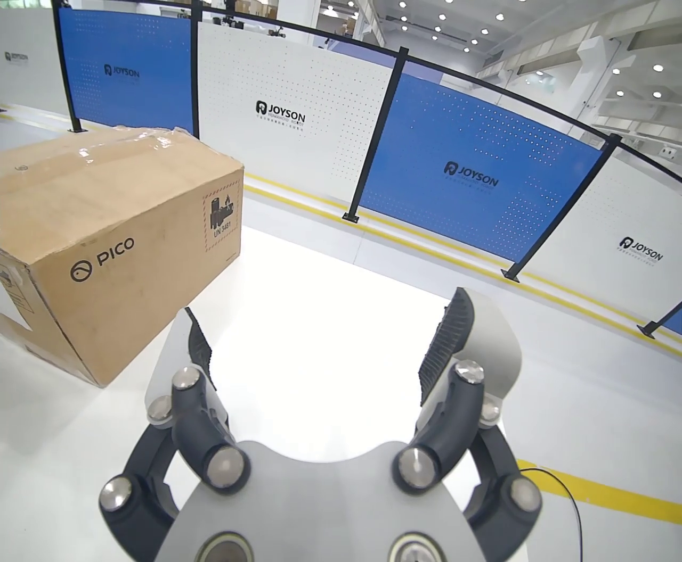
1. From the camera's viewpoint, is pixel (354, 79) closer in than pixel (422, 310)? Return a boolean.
False
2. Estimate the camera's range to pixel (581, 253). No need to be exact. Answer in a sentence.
Judging by eye, pixel (581, 253) is 195 cm from the camera.
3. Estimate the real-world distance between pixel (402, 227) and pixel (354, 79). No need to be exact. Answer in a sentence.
Taking depth into account, pixel (402, 227) and pixel (354, 79) are 122 cm apart.
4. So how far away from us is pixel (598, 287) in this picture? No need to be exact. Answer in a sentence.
The distance from the camera to pixel (598, 287) comes out to 206 cm.
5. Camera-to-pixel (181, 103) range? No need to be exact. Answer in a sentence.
Pixel (181, 103) appears at a camera distance of 206 cm.
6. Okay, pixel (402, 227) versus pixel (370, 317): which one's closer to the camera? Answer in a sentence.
Pixel (402, 227) and pixel (370, 317) differ in depth, and the closer of them is pixel (370, 317).
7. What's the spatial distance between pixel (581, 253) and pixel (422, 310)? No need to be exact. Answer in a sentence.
The 3D distance between pixel (581, 253) and pixel (422, 310) comes to 239 cm.
